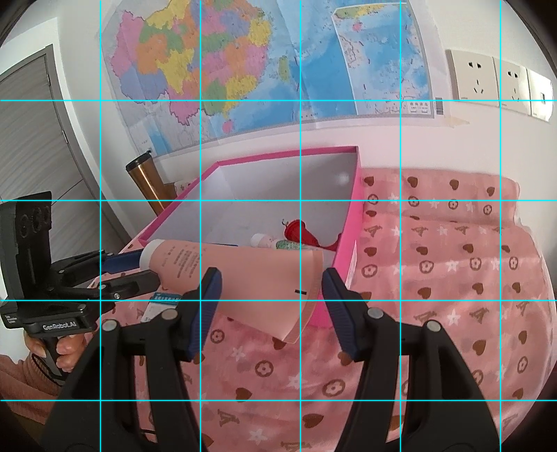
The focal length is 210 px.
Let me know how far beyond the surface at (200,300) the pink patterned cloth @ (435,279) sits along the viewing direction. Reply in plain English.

Depth difference is 113 millimeters.

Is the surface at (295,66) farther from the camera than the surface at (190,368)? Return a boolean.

true

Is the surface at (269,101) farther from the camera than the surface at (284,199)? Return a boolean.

false

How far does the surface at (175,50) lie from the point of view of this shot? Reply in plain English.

Around 350 millimeters.

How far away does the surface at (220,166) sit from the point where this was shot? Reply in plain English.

I'd estimate 440 millimeters.

